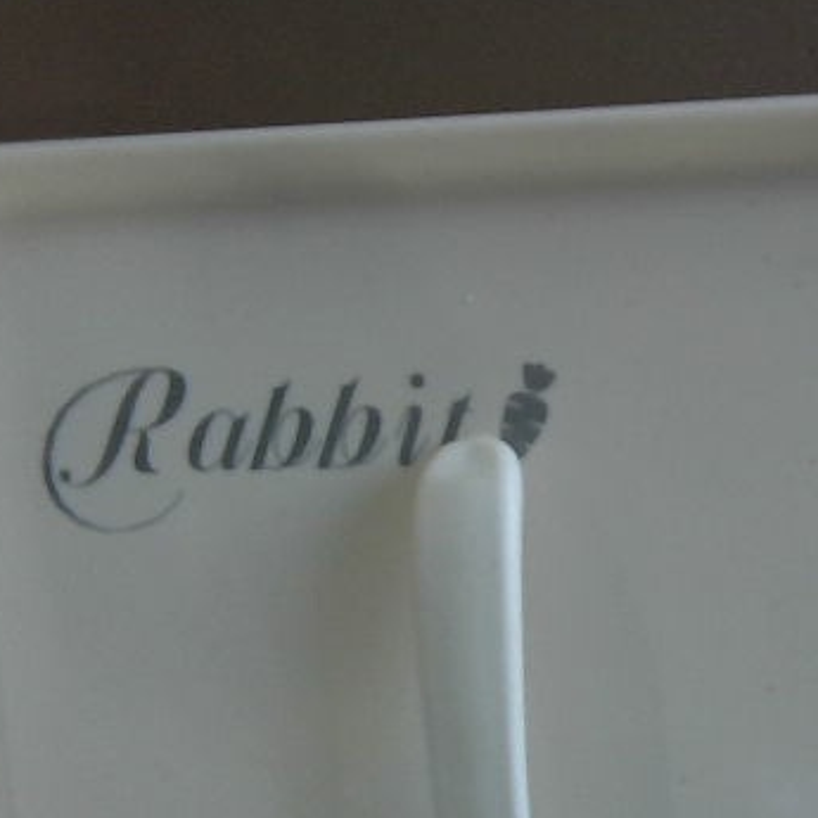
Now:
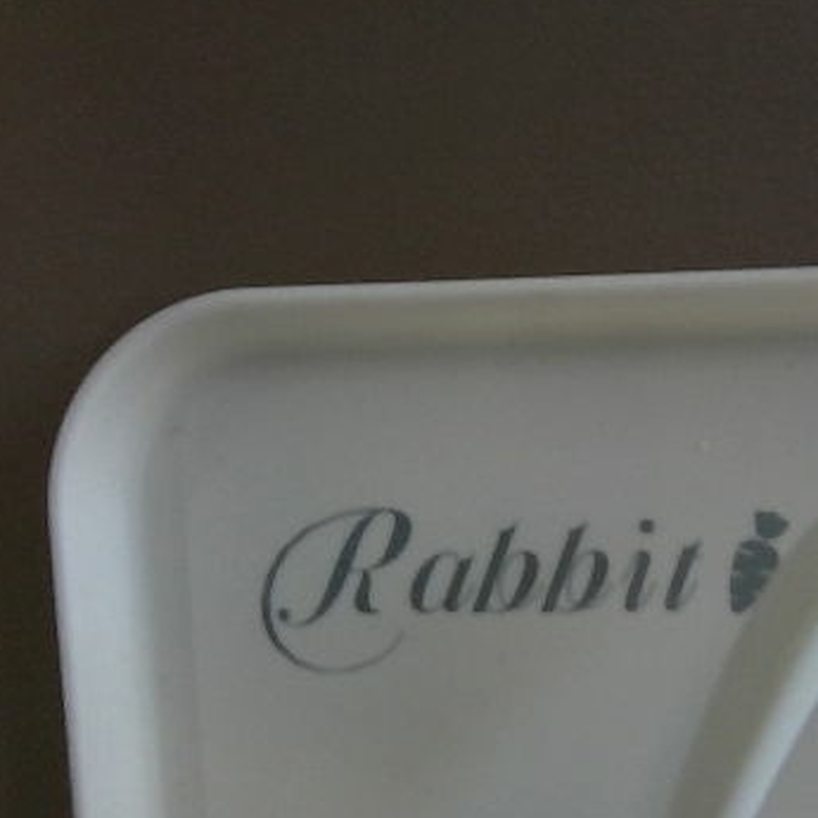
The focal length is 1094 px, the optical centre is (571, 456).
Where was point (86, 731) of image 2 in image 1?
out of view
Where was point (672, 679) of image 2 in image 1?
[447, 533]
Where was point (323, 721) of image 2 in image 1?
[111, 581]
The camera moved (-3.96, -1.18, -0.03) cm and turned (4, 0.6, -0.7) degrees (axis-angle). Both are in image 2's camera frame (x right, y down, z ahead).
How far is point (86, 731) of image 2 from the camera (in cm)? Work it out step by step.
Same point in image 1: out of view, so can't triangulate
Depth by eye ≈ 17.9 cm
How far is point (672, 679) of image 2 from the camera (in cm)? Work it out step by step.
Same point in image 1: (447, 533)
Lens distortion: small
Without the rotation = (447, 533) rotated by (-4, -0.6, 0.7) degrees = (433, 609)
Shift in x = 433 − 672 = -239 px
Pixels from centre = 433 − 571 = -138 px
Depth = (focal length × move right − pixels from centre × move ahead) / shift = (1094 × (-3.96) − (-138) × (-0.03)) / (-239) = (-4332.24 − 4.14) / (-239) = -4336.38 / (-239) = 18.1 cm
